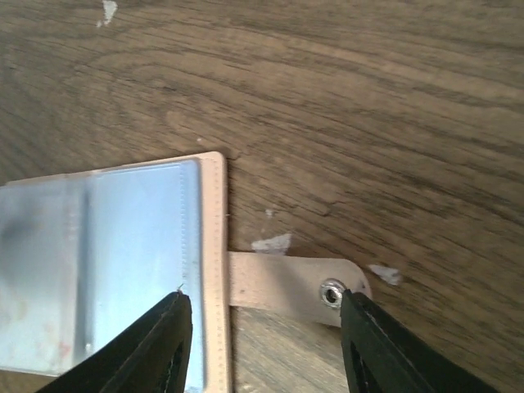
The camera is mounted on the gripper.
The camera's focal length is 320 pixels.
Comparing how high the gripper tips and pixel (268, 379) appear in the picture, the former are higher.
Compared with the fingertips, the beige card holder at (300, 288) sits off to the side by 0.013 m to the right.
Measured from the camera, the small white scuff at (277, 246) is 0.125 m away.
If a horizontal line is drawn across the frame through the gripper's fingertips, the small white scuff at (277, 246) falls above it.
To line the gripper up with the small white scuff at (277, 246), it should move 0.005 m to the right and 0.001 m up.
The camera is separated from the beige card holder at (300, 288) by 0.120 m.
